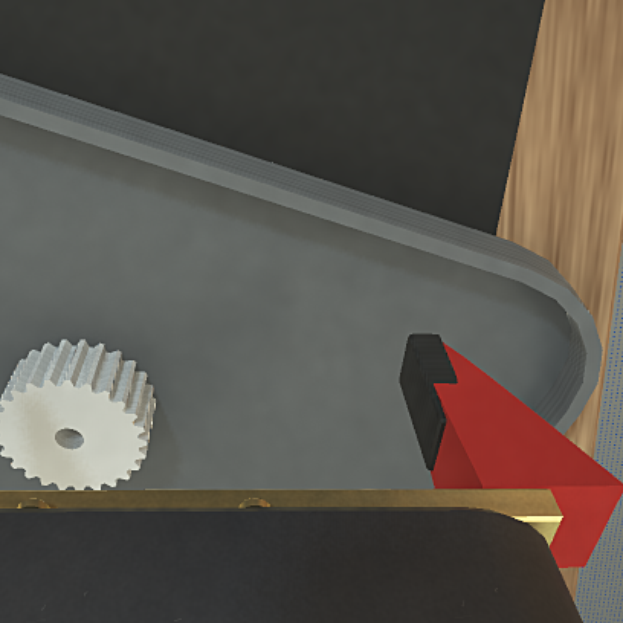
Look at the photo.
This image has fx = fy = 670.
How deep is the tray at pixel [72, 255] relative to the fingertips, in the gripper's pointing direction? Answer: The tray is 4.7cm ahead.
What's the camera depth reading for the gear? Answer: It's about 19.7cm away.
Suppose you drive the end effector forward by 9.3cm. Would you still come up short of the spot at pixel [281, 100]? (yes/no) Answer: No.
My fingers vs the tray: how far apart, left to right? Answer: About 3.1cm left.
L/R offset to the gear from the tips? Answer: Roughly 2.9cm left.
